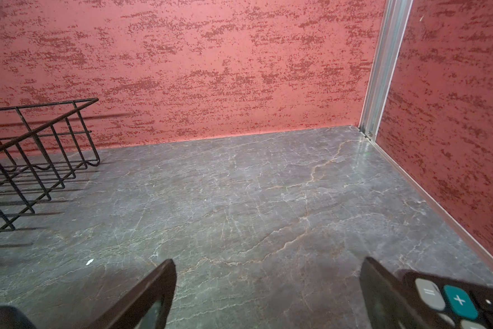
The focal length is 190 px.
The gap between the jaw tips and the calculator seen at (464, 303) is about 186 millimeters.
